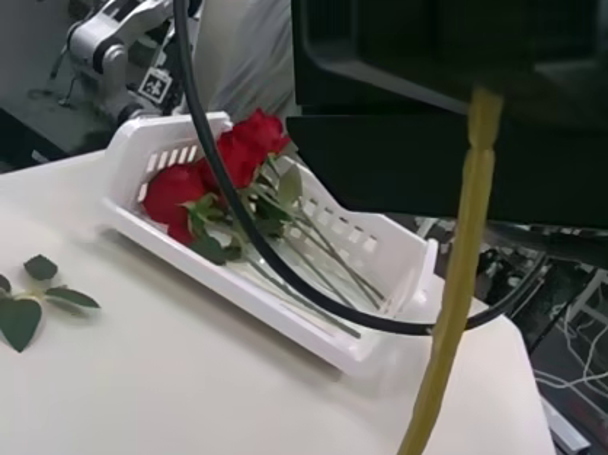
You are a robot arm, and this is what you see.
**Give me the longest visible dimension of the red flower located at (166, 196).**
0.080 meters

